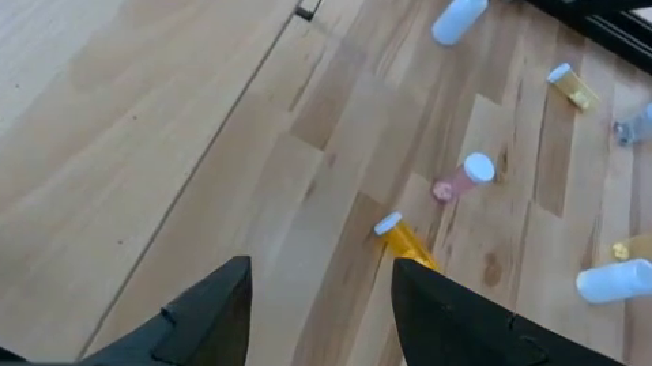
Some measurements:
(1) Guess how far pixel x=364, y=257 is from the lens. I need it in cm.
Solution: It's about 38.9 cm away.
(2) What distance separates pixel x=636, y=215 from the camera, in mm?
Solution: Around 532 mm.
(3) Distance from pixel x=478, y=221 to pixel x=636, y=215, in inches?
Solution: About 8.7 in apart.
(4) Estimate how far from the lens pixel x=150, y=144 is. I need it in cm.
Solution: Roughly 20.7 cm.
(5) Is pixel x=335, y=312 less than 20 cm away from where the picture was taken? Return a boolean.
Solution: False
